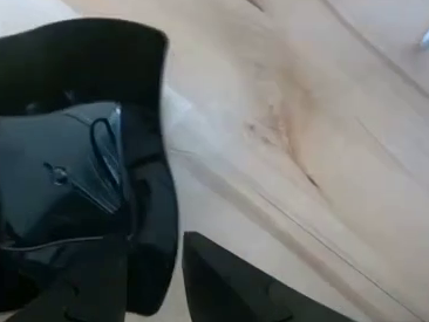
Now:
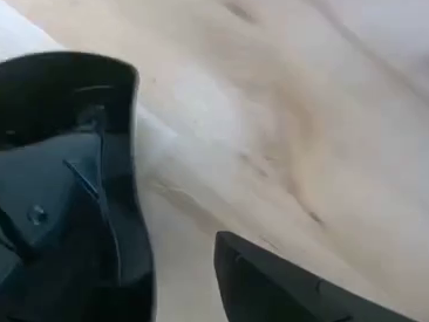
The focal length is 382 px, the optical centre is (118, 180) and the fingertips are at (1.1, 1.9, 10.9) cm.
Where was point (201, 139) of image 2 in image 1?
[212, 110]
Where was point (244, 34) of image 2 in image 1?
[253, 19]
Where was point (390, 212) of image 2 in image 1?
[380, 178]
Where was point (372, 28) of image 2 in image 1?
[366, 19]
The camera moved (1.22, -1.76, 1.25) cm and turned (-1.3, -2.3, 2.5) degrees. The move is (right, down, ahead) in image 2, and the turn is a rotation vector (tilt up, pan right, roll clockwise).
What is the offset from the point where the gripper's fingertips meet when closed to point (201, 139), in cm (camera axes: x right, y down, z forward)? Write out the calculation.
In image 1: (212, 110)
Lens distortion: small
With the camera's turn undone = (212, 110) rotated by (1.3, 2.3, -2.5) degrees = (226, 96)
Parallax in y = 96 - 139 = -43 px
Pixels from centre = 96 - 180 = -84 px
Depth = (focal length × move down - pixels from centre × move ahead) / parallax = (382 × (-1.76) - (-84) × 1.25) / (-43) = (-672.32 - (-105)) / (-43) = -567.32 / (-43) = 13.2 cm
Right of the camera = (x - centre x) × depth / focal length = (201 - 118) × 13.2 / 382 = 2.9 cm
Down from the camera = (y - centre y) × depth / focal length = (139 - 180) × 13.2 / 382 = -1.4 cm
Offset = (right, down, depth) - fingertips = (2.9, -1.4, 13.2) - (1.1, 1.9, 10.9) = (1.8, -3.3, 2.3) cm
Between the fingers? no
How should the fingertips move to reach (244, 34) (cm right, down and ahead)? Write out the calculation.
In image 1: (253, 19)
Lens distortion: small
With the camera's turn undone = (253, 19) rotated by (1.3, 2.3, -2.5) degrees = (264, 0)
Parallax in y = 0 - 34 = -34 px
Pixels from centre = 0 - 180 = -180 px
Depth = (focal length × move down - pixels from centre × move ahead) / parallax = (382 × (-1.76) - (-180) × 1.25) / (-34) = (-672.32 - (-225)) / (-34) = -447.32 / (-34) = 13.2 cm
Right of the camera = (x - centre x) × depth / focal length = (244 - 118) × 13.2 / 382 = 4.4 cm
Down from the camera = (y - centre y) × depth / focal length = (34 - 180) × 13.2 / 382 = -5.0 cm
Offset = (right, down, depth) - fingertips = (4.4, -5.0, 13.2) - (1.1, 1.9, 10.9) = (3.3, -6.9, 2.3) cm
Between the fingers? no
